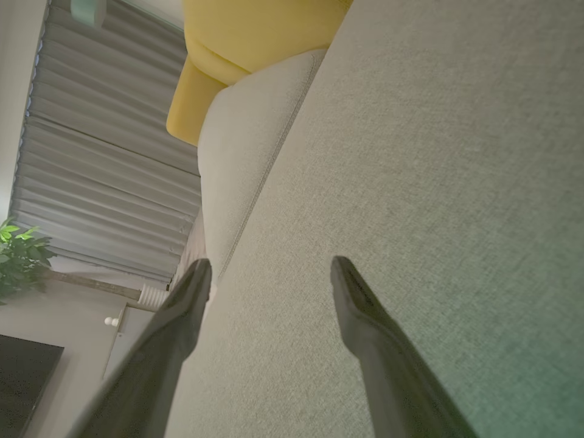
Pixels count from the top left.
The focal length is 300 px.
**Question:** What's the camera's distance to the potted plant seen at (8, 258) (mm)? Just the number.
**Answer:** 2554

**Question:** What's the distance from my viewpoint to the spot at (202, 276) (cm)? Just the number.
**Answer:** 9.3

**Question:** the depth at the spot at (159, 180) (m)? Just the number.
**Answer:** 3.579

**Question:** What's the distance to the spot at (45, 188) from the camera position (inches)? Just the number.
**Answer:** 127.9

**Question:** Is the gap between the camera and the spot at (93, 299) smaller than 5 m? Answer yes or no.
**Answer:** yes

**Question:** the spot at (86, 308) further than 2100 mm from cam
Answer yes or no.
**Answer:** yes

